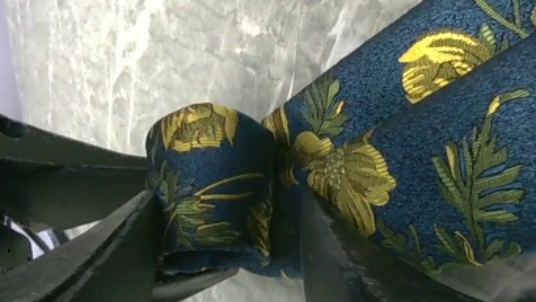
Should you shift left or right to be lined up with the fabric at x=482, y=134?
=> Right
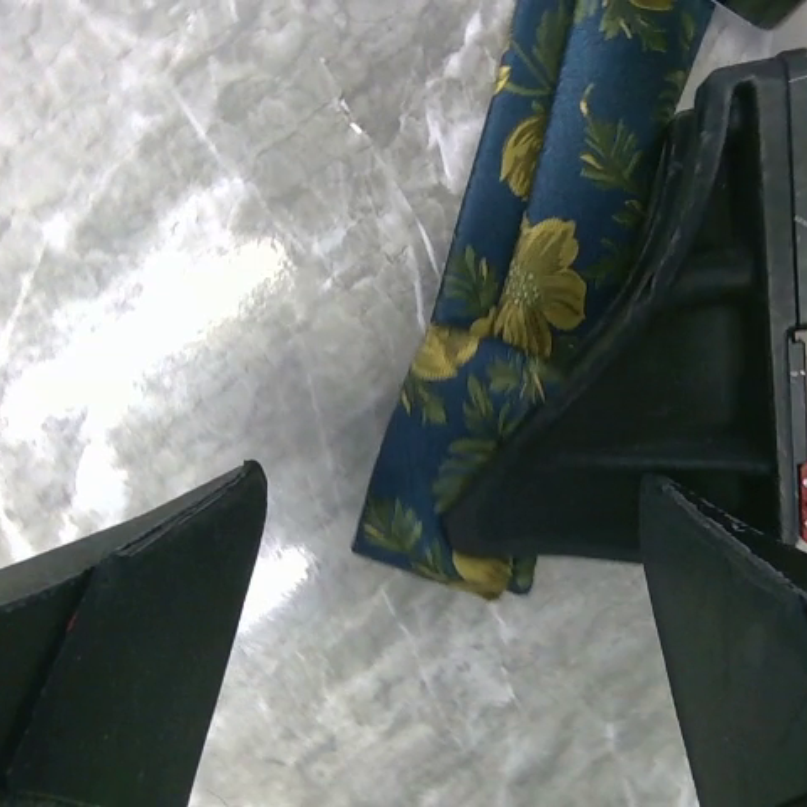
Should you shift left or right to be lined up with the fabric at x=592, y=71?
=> Right
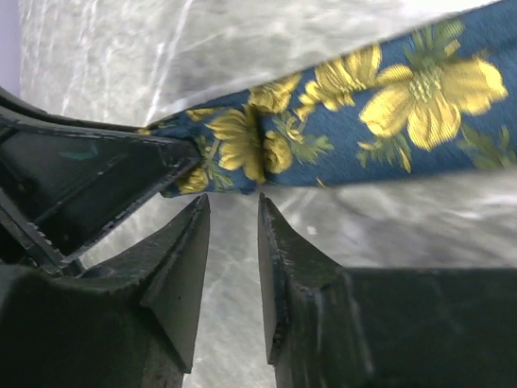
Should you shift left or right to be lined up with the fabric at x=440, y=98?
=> Right
